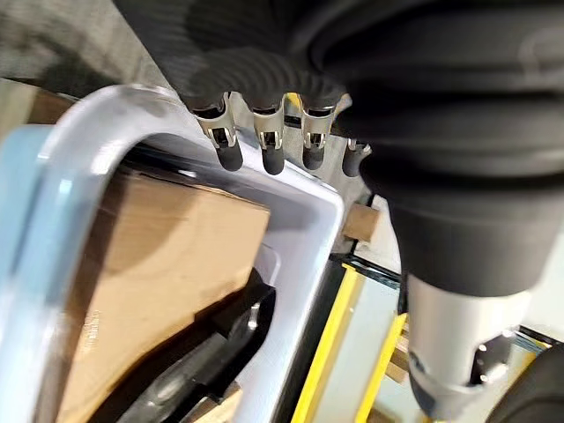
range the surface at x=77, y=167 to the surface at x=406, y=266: 159 millimeters
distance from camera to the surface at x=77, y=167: 140 millimeters
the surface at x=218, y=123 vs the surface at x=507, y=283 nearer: the surface at x=507, y=283
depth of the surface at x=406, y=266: 68 millimeters
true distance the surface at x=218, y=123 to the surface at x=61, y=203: 94 millimeters
